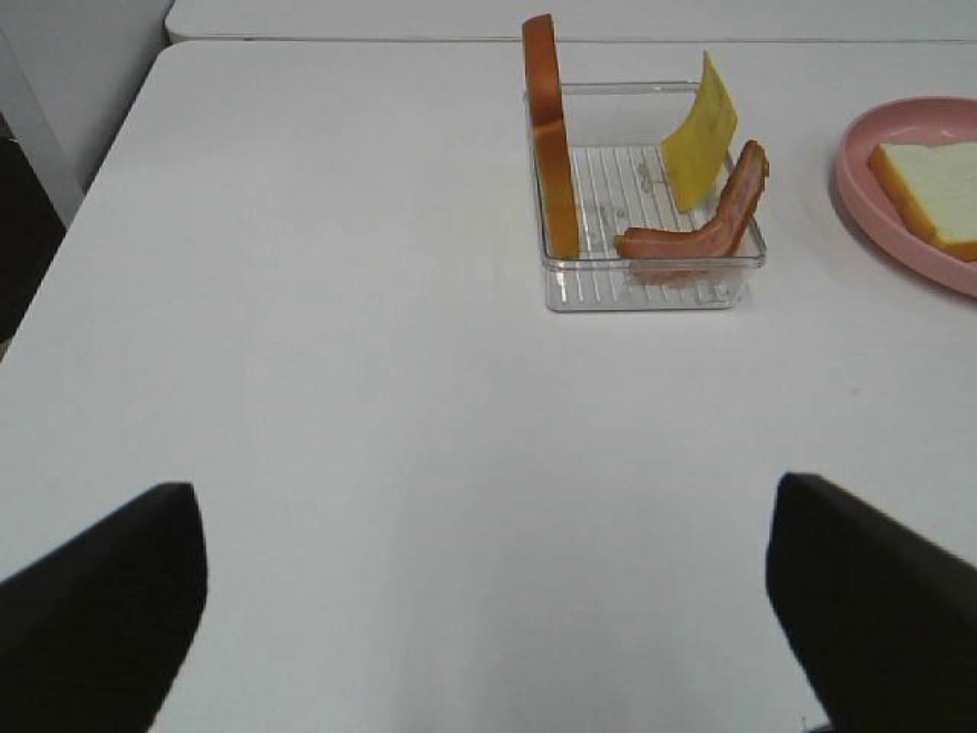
Q: Distance the end effector must still advance to come level with the longer bacon strip at pixel (718, 240)? Tell me briefly.
A: Around 378 millimetres forward.
Q: left or right to line up w/ the longer bacon strip at pixel (718, 240)? Tell me briefly.
A: Right for the longer bacon strip at pixel (718, 240).
